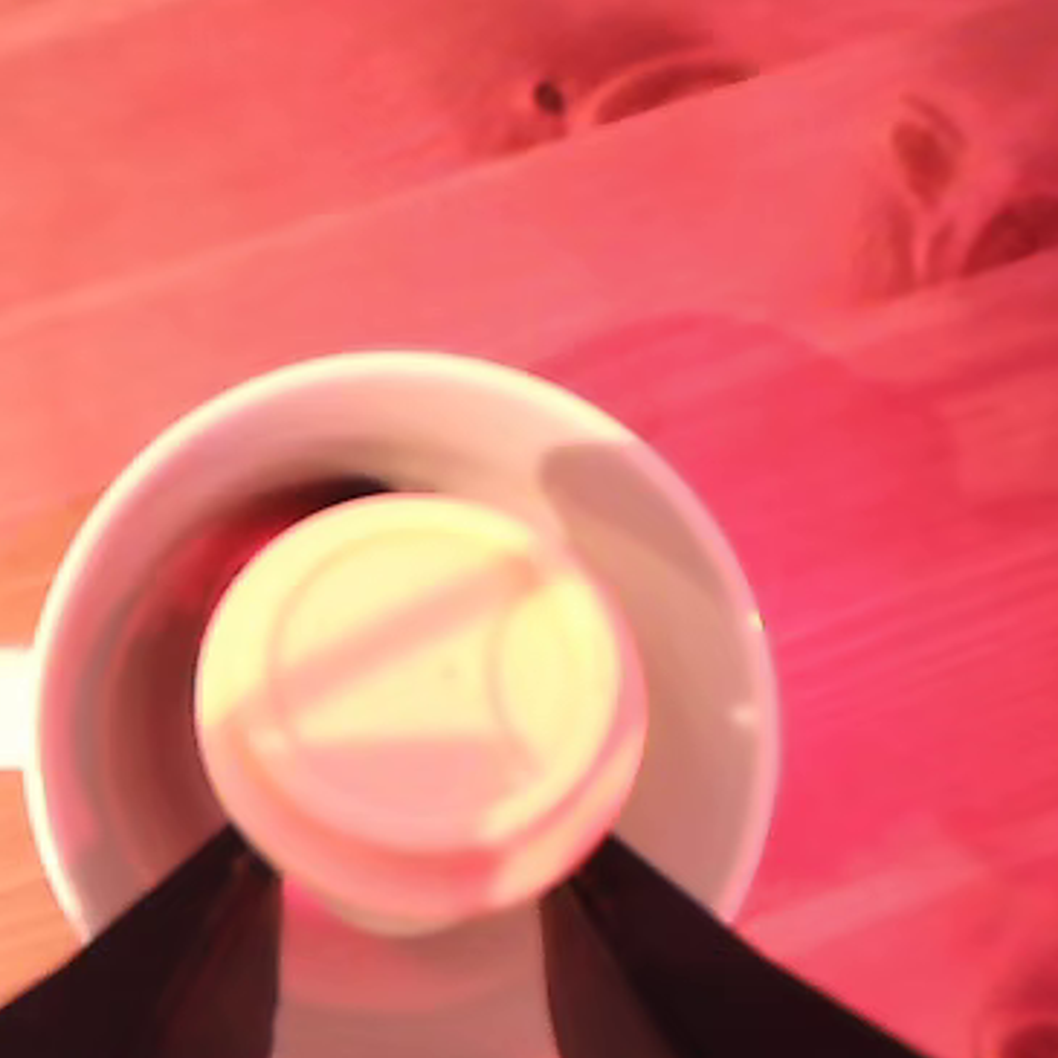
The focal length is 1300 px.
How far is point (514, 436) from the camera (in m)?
0.158
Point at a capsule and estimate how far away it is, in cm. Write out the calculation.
Pixel: (415, 708)
Edges: (270, 857), (567, 560)
Apparent size = √((567 - 270)² + (857 - 560)²) = 420 px
Actual size ≈ 3.3 cm
Distance = focal length · actual size / apparent size = 1300 · 3.3 / 420 = 10.2 cm
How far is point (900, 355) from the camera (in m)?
0.234
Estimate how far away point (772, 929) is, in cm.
22.2
